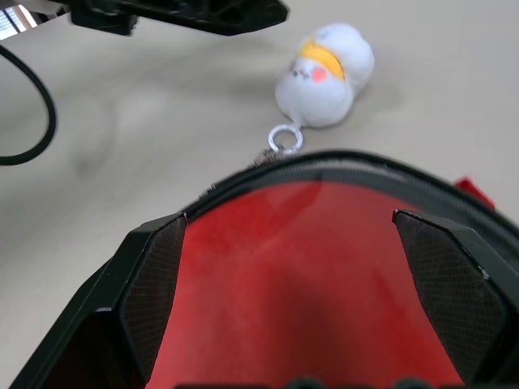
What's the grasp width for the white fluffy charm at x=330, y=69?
1.9 inches

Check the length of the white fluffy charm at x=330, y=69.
3.0 inches

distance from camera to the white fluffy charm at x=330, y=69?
7.9 inches

